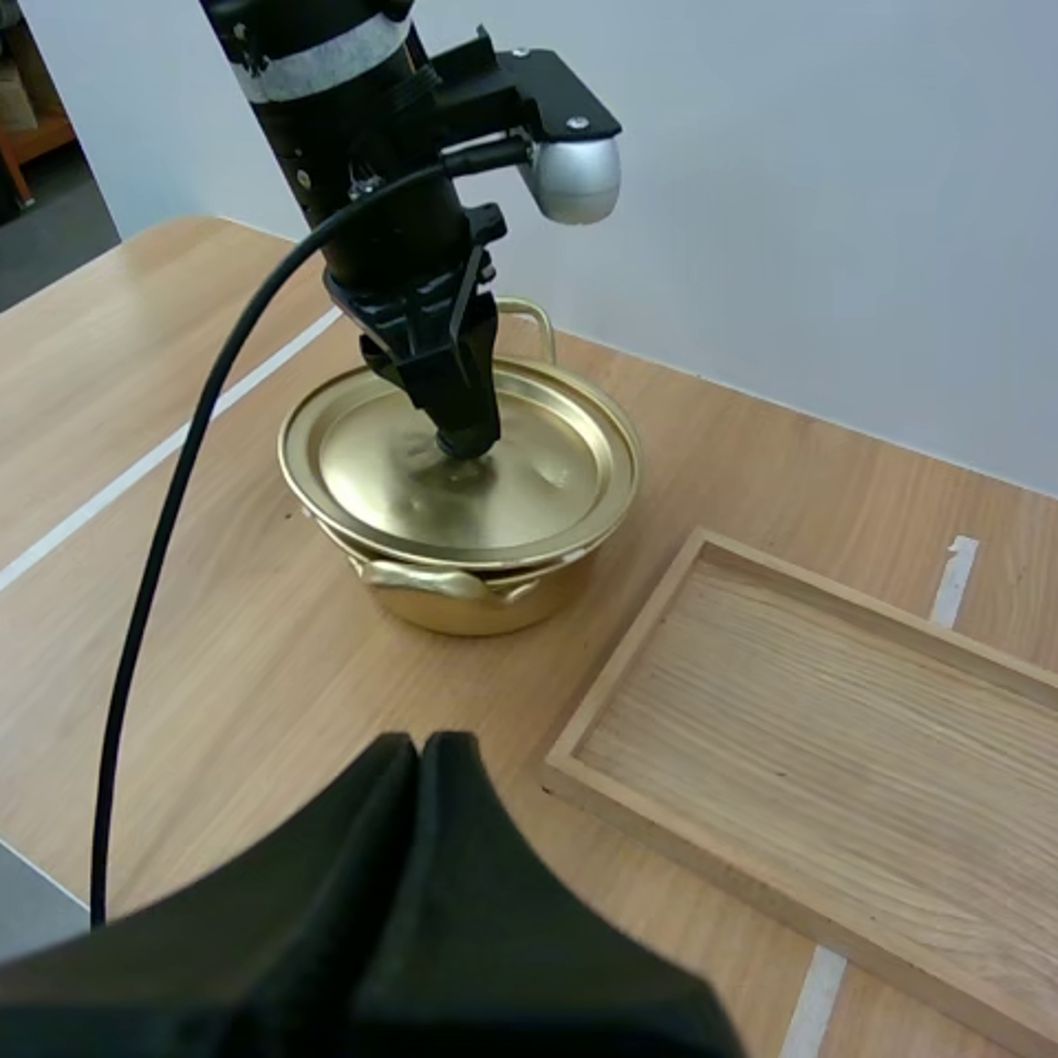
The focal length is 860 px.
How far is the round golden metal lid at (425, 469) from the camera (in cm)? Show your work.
Real size: about 16.7 cm
Edges: (286, 478), (638, 456)
Size in the image = sqrt((638 - 286)^2 + (478 - 456)^2) = 353 px
Depth = focal length * real size / size in the image = 860 * 16.7 / 353 = 40.7 cm
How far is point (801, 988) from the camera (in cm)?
32.4
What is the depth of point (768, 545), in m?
0.476
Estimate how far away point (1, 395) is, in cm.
57.5
